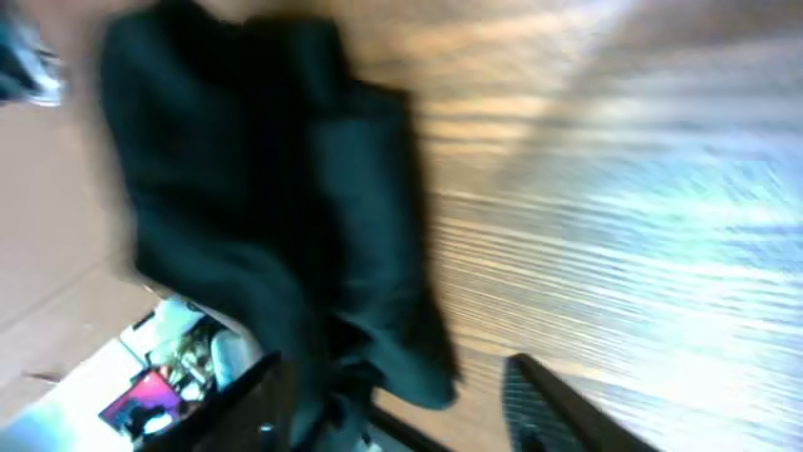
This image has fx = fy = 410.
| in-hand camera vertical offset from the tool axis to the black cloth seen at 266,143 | 3.4 cm up |
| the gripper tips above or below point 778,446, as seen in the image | above |
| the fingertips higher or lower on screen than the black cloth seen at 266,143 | lower |
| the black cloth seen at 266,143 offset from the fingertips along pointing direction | 8.4 cm |
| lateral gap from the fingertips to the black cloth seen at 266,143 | 5.1 cm left |
